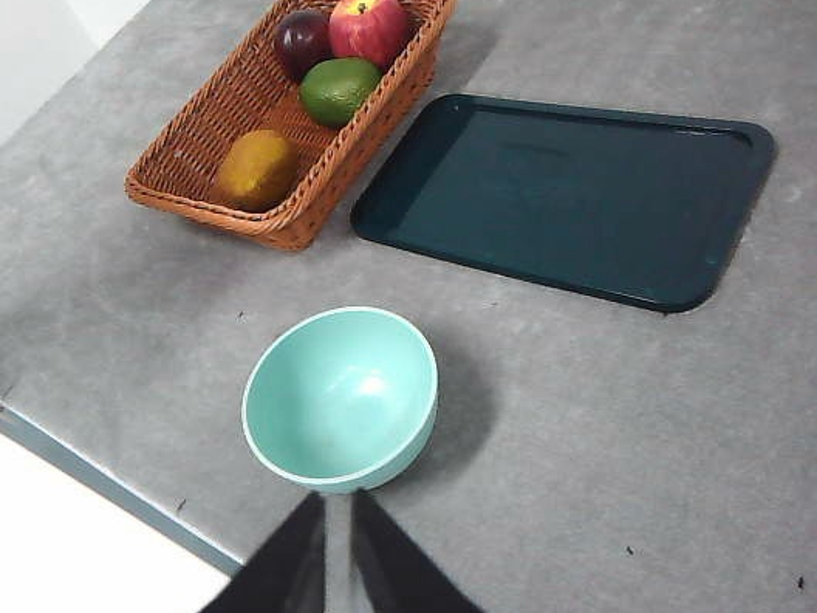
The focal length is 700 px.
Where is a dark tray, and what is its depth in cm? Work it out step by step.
Location: (568, 195)
Opposite edges: (397, 145), (745, 227)
Span in pixels = √((745 − 397)² + (227 − 145)²) = 358 px
Real span ≈ 27.1 cm
Depth = focal length × real span ÷ span in pixels = 700 × 27.1 ÷ 358 = 53.0 cm
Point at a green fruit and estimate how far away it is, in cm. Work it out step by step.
Location: (338, 90)
Opposite edges: (311, 119), (359, 58)
Span in pixels = √((359 − 311)² + (119 − 58)²) = 78 px
Real span ≈ 6.3 cm
Depth = focal length × real span ÷ span in pixels = 700 × 6.3 ÷ 78 = 56.5 cm
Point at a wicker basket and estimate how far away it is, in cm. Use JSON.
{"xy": [200, 146], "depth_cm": 63.3}
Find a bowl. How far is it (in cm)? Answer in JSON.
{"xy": [341, 395], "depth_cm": 46.7}
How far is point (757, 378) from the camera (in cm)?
38.5
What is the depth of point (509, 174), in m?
0.529
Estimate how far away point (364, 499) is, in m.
0.117
